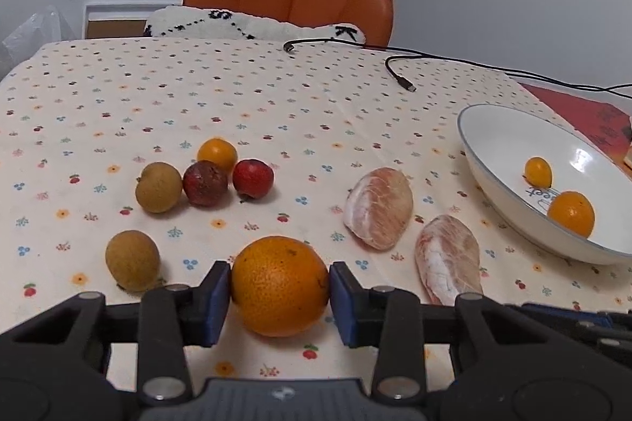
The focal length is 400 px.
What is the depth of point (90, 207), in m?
0.209
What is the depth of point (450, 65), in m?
0.585
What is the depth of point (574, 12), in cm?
84.4
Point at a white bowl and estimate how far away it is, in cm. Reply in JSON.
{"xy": [500, 138], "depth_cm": 33.4}
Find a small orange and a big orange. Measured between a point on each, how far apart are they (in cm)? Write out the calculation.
Small orange: pixel (571, 208), depth ≈ 22.3 cm
Big orange: pixel (278, 274), depth ≈ 14.2 cm
Offset in the image plane ≈ 20.0 cm
Depth offset = 22.3 - 14.2 = 8.1 cm
Straight-line distance = √(offset in the image plane² + depth offset²) = √(20.0² + 8.1²) = 21.6 cm
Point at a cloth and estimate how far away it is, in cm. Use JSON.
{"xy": [173, 21], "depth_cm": 79.2}
